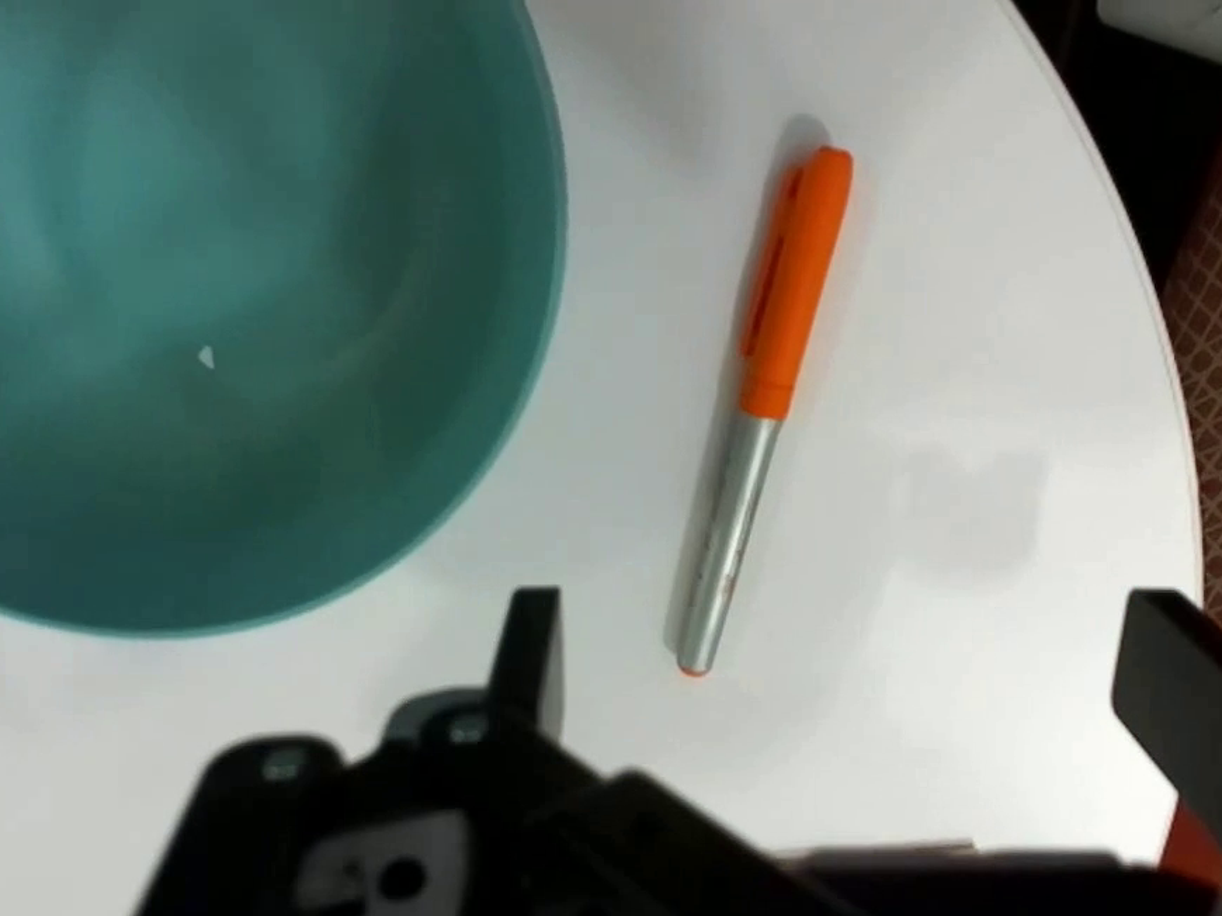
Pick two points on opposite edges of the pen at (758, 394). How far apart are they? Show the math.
Actual size ≈ 14.2 cm
Edge pixels: (685, 672), (825, 146)
Size in the image = √((825 − 685)² + (672 − 146)²) = 544 px
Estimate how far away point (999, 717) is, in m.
0.301
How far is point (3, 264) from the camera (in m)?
0.233
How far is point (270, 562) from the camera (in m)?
0.218
